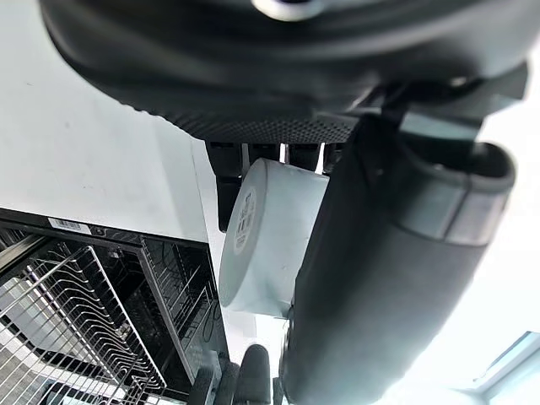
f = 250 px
Query: Quick one: depth of the point at x=130, y=228? Use a full sentence.
Result: The depth of the point at x=130, y=228 is 26.2 centimetres.
Query: Quick one: depth of the point at x=245, y=380? Use a full sentence.
Result: The depth of the point at x=245, y=380 is 11.6 centimetres.
Query: Quick one: depth of the point at x=414, y=28? Use a full sentence.
Result: The depth of the point at x=414, y=28 is 3.5 centimetres.
Query: Quick one: depth of the point at x=283, y=294? Use a full sentence.
Result: The depth of the point at x=283, y=294 is 9.1 centimetres.
Query: Quick one: depth of the point at x=295, y=27? Use a full sentence.
Result: The depth of the point at x=295, y=27 is 3.7 centimetres.
